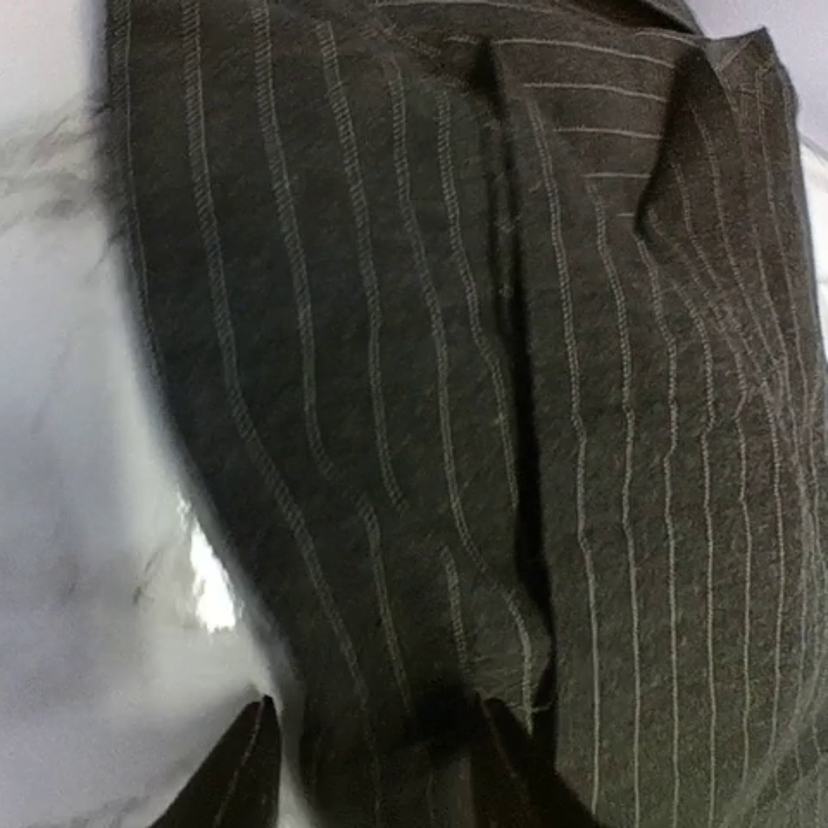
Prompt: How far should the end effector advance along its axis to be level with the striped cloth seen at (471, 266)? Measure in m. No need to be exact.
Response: 0.05

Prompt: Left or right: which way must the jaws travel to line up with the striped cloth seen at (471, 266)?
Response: right

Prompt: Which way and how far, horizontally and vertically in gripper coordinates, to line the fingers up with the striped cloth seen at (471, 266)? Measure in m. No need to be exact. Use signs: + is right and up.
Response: (0.02, 0.07)

